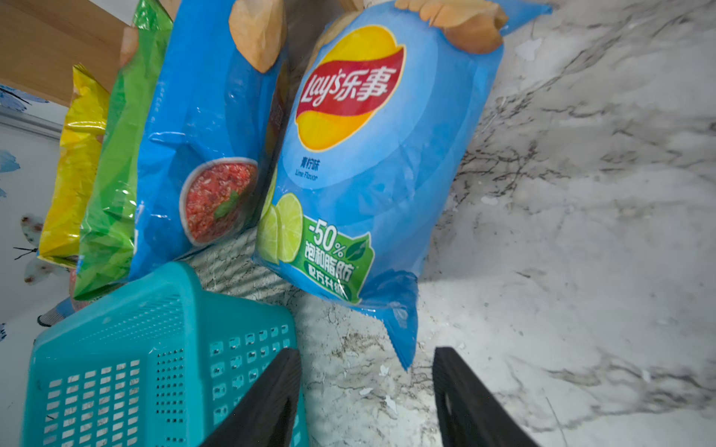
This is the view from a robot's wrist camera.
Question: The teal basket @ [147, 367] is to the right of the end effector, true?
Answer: No.

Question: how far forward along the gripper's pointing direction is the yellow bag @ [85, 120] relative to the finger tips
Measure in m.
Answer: About 0.213 metres.

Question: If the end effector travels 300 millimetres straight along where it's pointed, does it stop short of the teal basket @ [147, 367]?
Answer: No.

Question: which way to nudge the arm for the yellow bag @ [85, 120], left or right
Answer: Left.

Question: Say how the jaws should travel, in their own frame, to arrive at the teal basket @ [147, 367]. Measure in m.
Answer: Left by 0.292 metres, then down by 0.230 metres, then forward by 0.158 metres.

